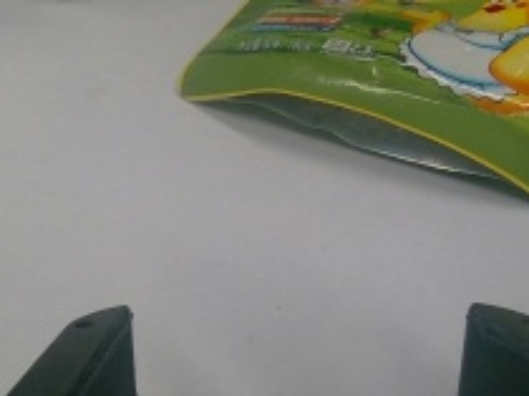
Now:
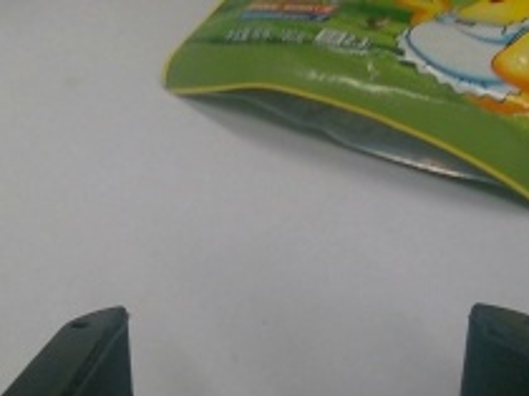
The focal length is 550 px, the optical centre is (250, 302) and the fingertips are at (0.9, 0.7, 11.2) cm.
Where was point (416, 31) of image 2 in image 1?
[417, 39]
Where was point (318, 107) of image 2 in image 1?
[326, 110]
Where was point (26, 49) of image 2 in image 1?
[49, 62]
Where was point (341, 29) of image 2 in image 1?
[346, 38]
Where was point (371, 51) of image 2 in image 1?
[375, 58]
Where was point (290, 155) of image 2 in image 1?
[300, 155]
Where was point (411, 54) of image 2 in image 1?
[413, 59]
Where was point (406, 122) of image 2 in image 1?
[409, 122]
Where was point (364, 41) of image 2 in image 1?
[368, 49]
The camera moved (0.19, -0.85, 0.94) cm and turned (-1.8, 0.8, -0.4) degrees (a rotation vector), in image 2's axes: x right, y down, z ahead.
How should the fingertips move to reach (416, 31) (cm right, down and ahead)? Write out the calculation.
In image 1: (417, 39)
Lens distortion: small
With the camera's turn undone = (417, 39) rotated by (1.8, -0.8, 0.4) degrees = (413, 20)
Parallax in y = 20 − 31 = -11 px
Pixels from centre = 20 − 302 = -282 px
Depth = (focal length × move down − pixels from centre × move ahead) ÷ parallax = (550 × (-0.85) − (-282) × 0.94) ÷ (-11) = (-467.5 − (-265.08)) ÷ (-11) = -202.42 ÷ (-11) = 18.4 cm
Right of the camera = (x − centre x) × depth ÷ focal length = (416 − 250) × 18.4 ÷ 550 = 5.6 cm
Down from the camera = (y − centre y) × depth ÷ focal length = (31 − 302) × 18.4 ÷ 550 = -9.1 cm
From the fingertips = (right, down, depth) − fingertips = (5.6, -9.1, 18.4) − (0.9, 0.7, 11.2) = (4.7, -9.8, 7.2) cm
Would closing now pinch that exact spot? no
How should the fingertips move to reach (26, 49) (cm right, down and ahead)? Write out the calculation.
In image 1: (49, 62)
Lens distortion: small
With the camera's turn undone = (49, 62) rotated by (1.8, -0.8, 0.4) degrees = (39, 38)
Parallax in x = 39 − 26 = 13 px
Pixels from centre = 39 − 250 = -211 px
Depth = (focal length × move right − pixels from centre × move ahead) ÷ parallax = (550 × 0.19 − (-211) × 0.94) ÷ 13 = (104.5 − (-198.34)) ÷ 13 = 302.84 ÷ 13 = 23.3 cm
Right of the camera ≈ -9.6 cm
Down from the camera ≈ -10.8 cm
From the fingertips = (right, down, depth) − fingertips = (-9.6, -10.8, 23.3) − (0.9, 0.7, 11.2) = (-10.5, -11.5, 12.1) cm
Would closing now pinch that exact spot? no
